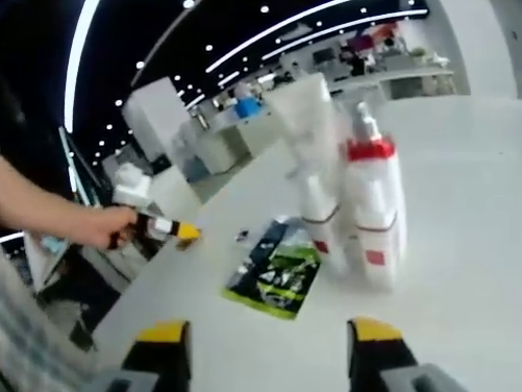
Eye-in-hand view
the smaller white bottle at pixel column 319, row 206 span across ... 2.9cm
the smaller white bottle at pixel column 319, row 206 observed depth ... 16.8cm
